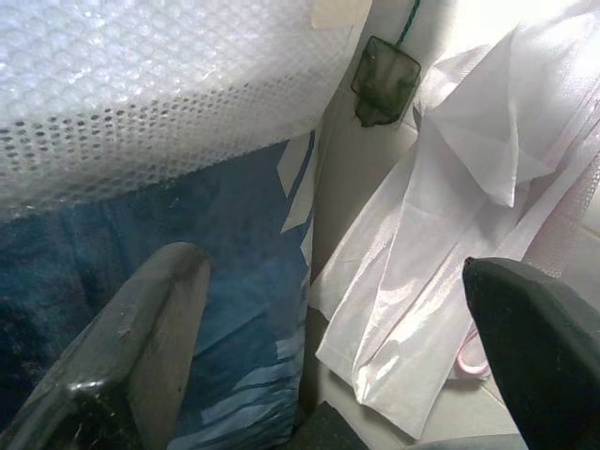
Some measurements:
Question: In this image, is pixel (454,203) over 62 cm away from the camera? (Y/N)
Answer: N

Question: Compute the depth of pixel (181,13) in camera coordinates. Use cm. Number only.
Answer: 21.5

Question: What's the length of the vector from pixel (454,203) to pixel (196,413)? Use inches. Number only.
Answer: 15.7

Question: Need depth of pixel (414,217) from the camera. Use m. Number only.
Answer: 0.457

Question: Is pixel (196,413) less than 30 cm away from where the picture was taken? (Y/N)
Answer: N

